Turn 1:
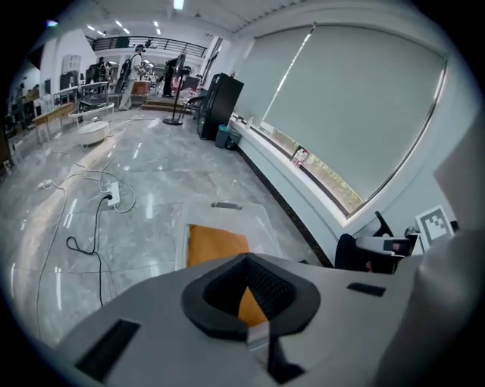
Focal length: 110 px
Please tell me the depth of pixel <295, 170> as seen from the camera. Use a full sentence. The camera's distance to pixel <295, 170> comes out to 1.1 metres.
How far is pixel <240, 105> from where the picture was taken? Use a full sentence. Looking through the camera, pixel <240, 105> is about 2.0 metres away.
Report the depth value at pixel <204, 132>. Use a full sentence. Pixel <204, 132> has a depth from the camera of 1.6 metres.
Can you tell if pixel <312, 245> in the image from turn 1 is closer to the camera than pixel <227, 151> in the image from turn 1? yep
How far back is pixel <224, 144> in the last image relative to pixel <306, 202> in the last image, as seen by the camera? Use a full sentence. Behind pixel <306, 202> in the last image, at a greater camera distance, sits pixel <224, 144> in the last image, by 0.7 metres.
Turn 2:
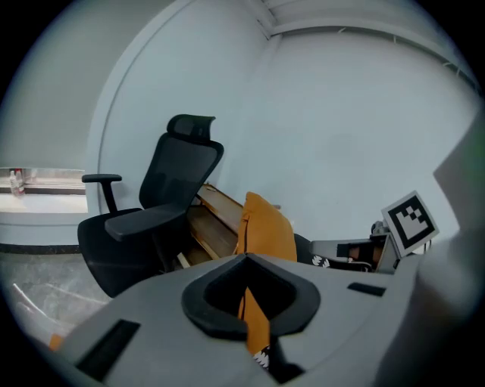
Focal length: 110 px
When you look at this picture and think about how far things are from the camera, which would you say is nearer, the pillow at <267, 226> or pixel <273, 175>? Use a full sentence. Weighing the pillow at <267, 226> against pixel <273, 175> for camera distance, the nearer is the pillow at <267, 226>.
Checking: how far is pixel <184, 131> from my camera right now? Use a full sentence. The depth of pixel <184, 131> is 0.6 metres.
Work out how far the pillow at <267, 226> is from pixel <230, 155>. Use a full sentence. Measured point to point, the pillow at <267, 226> and pixel <230, 155> are 0.8 metres apart.
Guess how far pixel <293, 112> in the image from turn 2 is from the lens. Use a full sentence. The camera sees pixel <293, 112> in the image from turn 2 at a depth of 0.7 metres.
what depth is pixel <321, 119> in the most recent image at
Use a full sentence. The range from the camera to pixel <321, 119> in the most recent image is 0.6 metres.
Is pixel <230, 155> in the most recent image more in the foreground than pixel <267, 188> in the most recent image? nope
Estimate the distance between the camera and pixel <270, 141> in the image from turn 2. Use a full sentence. Pixel <270, 141> in the image from turn 2 sits 0.8 metres from the camera.
